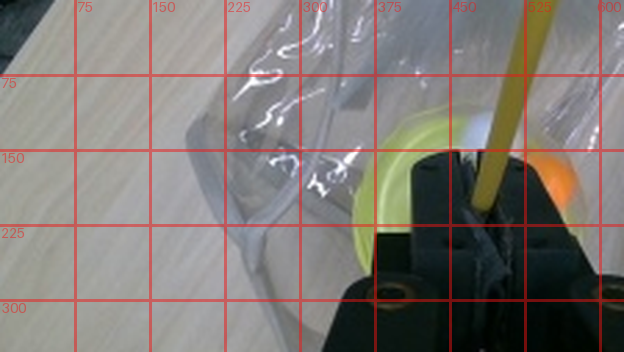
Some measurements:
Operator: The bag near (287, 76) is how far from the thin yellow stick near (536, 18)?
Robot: 31.8 centimeters
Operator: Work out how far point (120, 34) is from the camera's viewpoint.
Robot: 42.4 centimeters
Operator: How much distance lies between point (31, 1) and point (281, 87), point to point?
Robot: 93.3 centimeters
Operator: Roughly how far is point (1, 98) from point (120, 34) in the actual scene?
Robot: 9.3 centimeters
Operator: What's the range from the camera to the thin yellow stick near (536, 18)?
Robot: 7.9 centimeters
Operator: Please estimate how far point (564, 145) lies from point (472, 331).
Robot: 29.6 centimeters
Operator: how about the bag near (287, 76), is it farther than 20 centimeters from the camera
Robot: yes
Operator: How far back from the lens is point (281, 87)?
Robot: 39.1 centimeters
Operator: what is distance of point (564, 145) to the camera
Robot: 34.9 centimeters
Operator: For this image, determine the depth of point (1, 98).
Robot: 44.2 centimeters
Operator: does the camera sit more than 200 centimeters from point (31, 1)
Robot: no
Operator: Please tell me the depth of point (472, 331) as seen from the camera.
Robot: 8.7 centimeters
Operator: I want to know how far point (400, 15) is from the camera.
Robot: 37.2 centimeters
